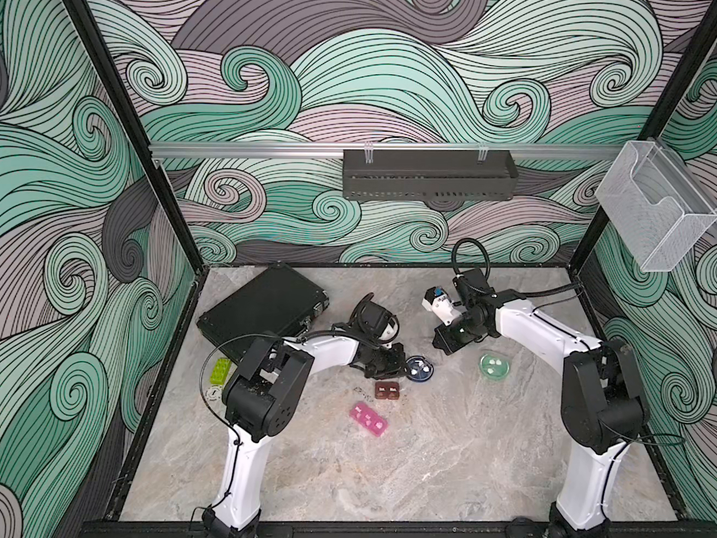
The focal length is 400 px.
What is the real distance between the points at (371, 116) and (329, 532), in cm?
89.1
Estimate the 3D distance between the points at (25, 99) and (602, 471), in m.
1.07
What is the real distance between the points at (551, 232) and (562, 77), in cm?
45.6
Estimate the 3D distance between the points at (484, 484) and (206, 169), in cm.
100.5
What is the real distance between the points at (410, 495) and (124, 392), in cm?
68.2
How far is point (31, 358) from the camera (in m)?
0.67
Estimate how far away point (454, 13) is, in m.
0.78
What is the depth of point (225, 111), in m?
0.91
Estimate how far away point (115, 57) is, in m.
0.83
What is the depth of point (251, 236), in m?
1.18
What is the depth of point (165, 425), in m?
0.91
